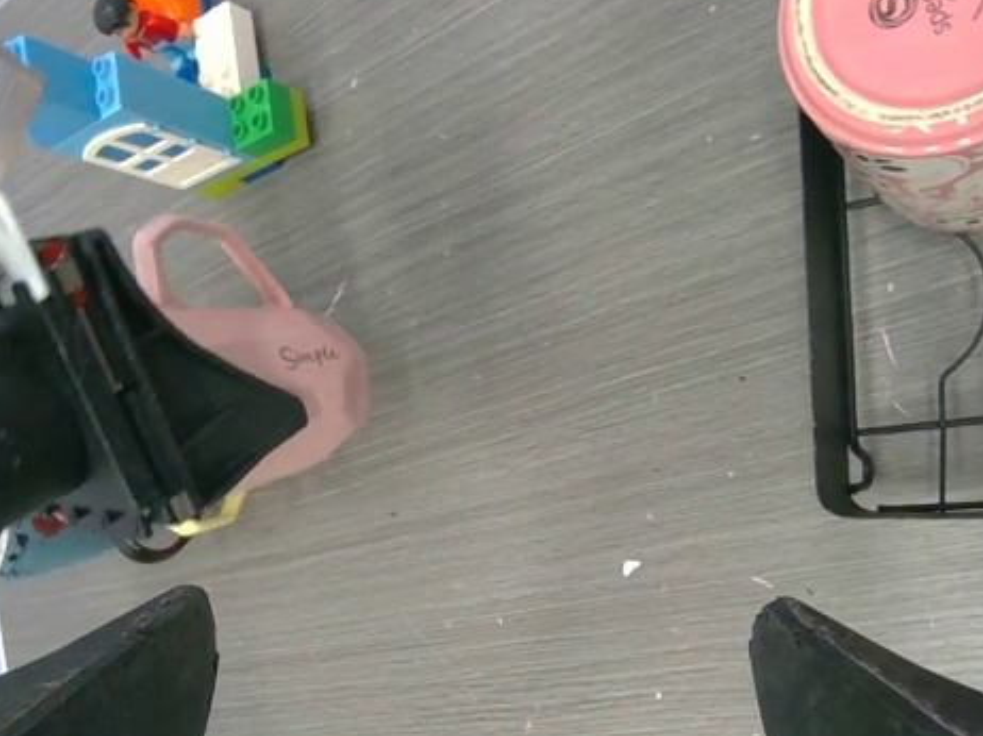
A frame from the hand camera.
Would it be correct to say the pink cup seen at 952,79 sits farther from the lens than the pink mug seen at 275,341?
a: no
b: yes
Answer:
a
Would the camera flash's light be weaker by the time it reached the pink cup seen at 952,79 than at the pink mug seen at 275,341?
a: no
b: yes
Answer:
a
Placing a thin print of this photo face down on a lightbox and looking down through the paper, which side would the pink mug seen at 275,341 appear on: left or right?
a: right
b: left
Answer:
a
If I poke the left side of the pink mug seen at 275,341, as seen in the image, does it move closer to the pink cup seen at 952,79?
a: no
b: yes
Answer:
b
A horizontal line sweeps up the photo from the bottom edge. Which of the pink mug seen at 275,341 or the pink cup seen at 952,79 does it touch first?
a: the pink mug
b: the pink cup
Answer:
a
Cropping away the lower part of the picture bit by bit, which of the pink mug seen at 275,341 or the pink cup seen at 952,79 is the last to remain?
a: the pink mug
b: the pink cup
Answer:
b
